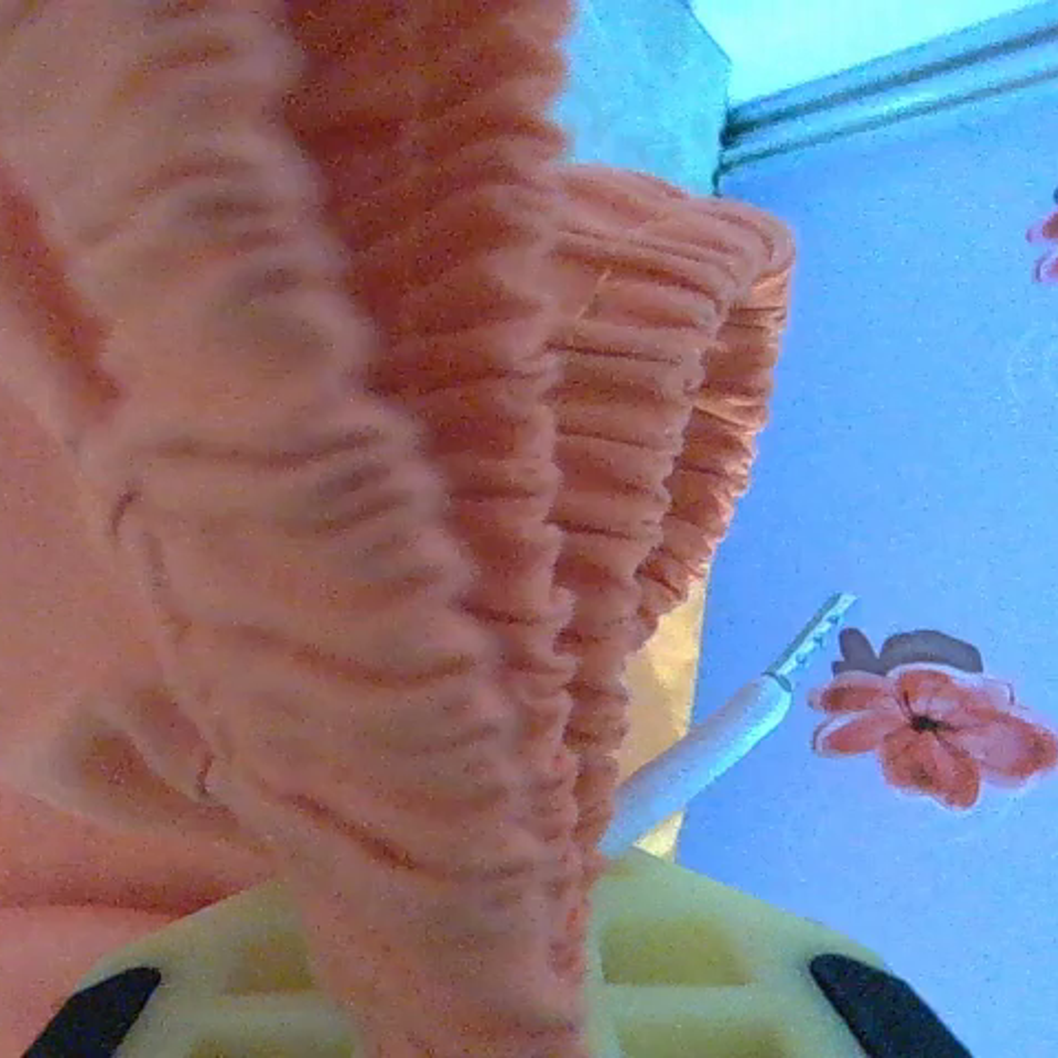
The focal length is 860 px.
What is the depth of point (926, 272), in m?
0.486
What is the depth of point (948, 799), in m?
0.423
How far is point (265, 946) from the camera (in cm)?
6.6
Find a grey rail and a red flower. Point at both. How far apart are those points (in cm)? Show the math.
Grey rail: at (946, 89), depth ≈ 47.9 cm
Red flower: at (924, 732), depth ≈ 43.7 cm
Gap in the image plane ≈ 35.4 cm
Depth gap = 47.9 - 43.7 = 4.2 cm
Distance = √(gap in the image plane² + depth gap²) = √(35.4² + 4.2²) = 35.6 cm
